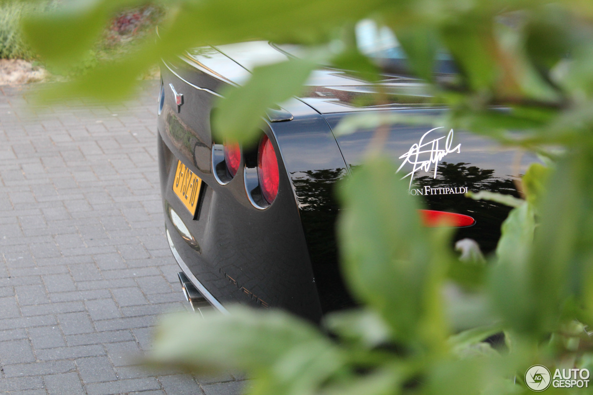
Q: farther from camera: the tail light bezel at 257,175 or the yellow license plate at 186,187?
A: The yellow license plate
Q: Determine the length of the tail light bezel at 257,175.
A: About 0.18 meters
